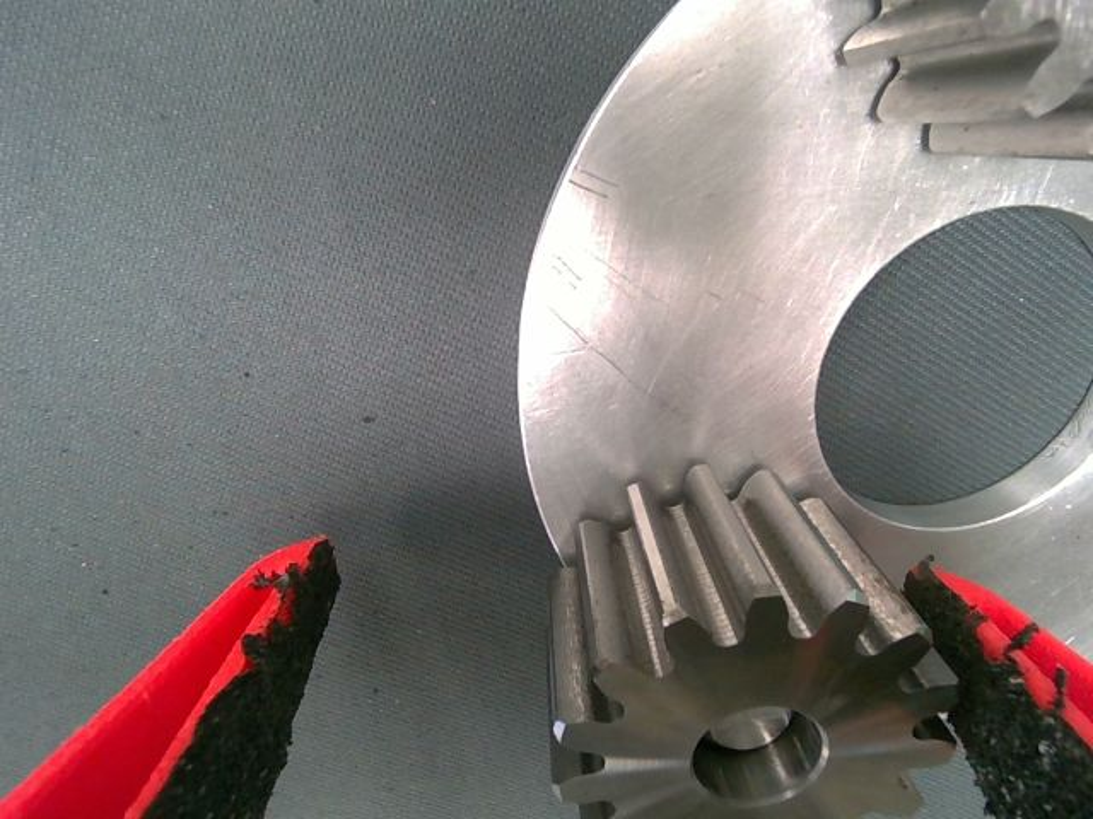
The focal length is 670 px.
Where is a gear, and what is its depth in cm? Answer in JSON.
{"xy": [745, 673], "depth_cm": 7.5}
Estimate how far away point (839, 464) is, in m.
0.107
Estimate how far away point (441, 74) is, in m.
0.083
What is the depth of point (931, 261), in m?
0.094
